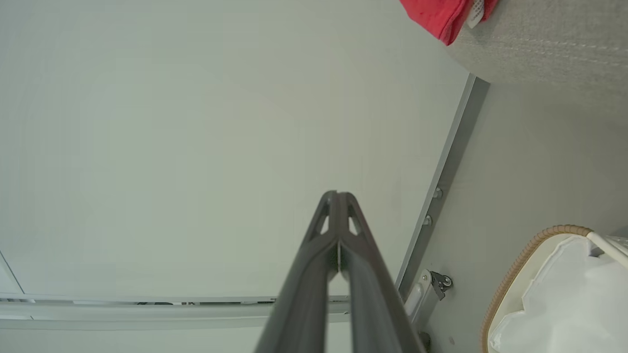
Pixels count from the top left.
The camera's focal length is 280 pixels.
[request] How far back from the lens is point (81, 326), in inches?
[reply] 28.2 inches
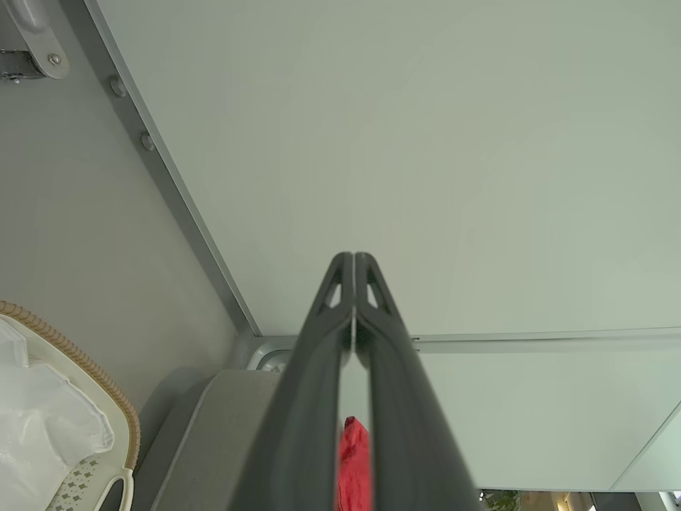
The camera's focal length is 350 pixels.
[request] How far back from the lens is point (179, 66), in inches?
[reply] 20.6 inches
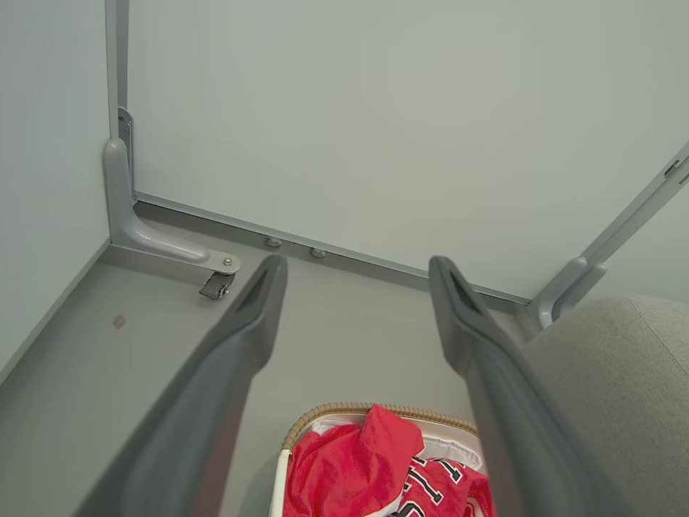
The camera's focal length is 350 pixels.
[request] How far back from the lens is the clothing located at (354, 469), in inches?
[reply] 14.8 inches
